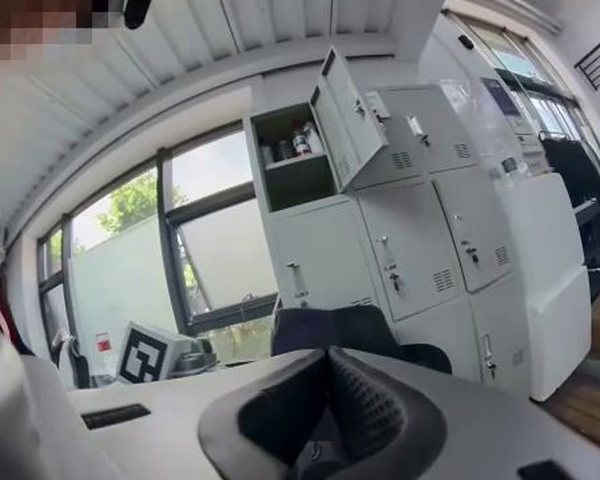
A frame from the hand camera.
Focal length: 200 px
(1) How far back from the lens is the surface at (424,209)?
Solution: Approximately 62.5 centimetres.
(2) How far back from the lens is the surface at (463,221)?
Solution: Approximately 60.2 centimetres.
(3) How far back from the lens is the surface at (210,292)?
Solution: Approximately 151.3 centimetres.
